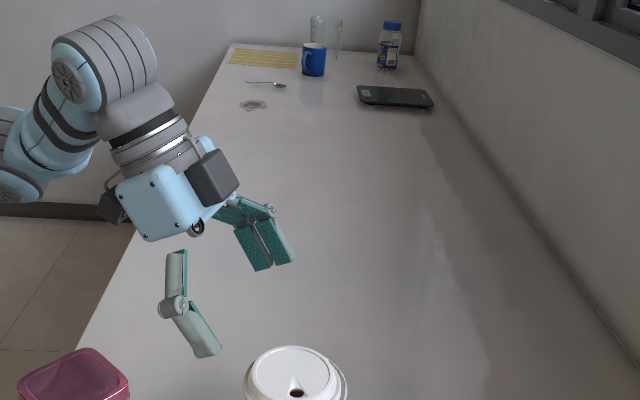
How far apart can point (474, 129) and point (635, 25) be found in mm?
696

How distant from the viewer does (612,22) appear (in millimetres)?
938

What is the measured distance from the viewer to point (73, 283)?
2267 mm

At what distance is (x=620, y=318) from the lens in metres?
0.84

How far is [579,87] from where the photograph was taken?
100.4cm

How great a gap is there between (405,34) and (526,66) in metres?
1.21

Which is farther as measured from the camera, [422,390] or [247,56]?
[247,56]

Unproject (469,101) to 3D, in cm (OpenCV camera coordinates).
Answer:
(40.2, -26.5, 162.2)

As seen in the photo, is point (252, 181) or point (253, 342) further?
point (252, 181)

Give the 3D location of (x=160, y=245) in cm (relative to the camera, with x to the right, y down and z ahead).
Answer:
(-25.8, 7.4, 97.7)

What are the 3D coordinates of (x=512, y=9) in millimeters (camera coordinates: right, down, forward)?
(427, -422, 1337)

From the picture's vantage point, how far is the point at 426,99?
1796 mm

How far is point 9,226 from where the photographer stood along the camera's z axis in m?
2.60

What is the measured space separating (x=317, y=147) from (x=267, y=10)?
1.10 m

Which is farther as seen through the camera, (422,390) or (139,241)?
(139,241)

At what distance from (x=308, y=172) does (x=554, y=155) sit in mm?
491

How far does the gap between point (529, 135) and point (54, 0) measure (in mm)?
1900

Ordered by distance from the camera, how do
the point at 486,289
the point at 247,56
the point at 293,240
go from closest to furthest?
1. the point at 486,289
2. the point at 293,240
3. the point at 247,56

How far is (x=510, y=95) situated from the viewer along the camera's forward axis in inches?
51.96

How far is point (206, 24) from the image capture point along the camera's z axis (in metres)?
2.34

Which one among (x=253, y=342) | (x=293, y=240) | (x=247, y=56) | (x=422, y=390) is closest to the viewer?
(x=422, y=390)

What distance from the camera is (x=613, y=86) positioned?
898 millimetres

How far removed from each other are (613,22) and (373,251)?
51.9 cm
